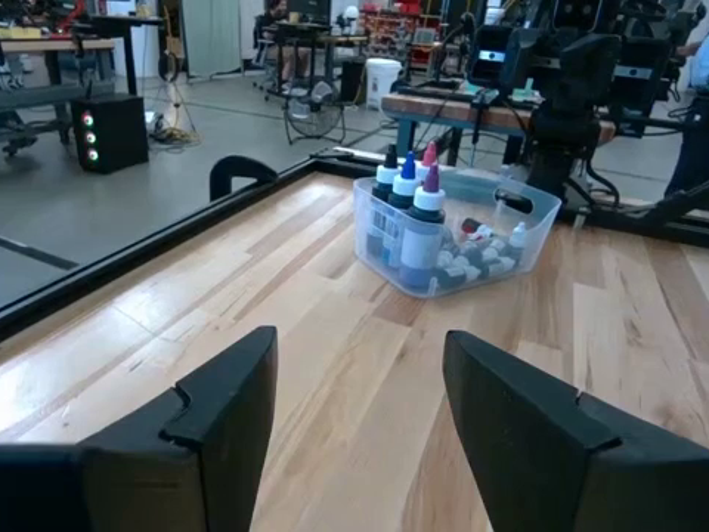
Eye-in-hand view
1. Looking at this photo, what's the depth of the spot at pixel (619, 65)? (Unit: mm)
524 mm from the camera.
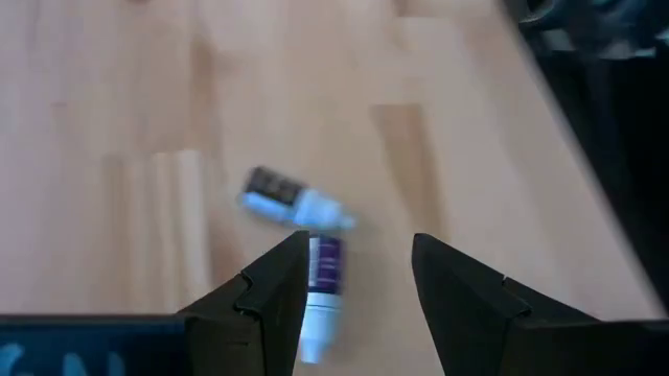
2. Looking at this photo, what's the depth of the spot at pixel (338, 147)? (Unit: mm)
180 mm from the camera.
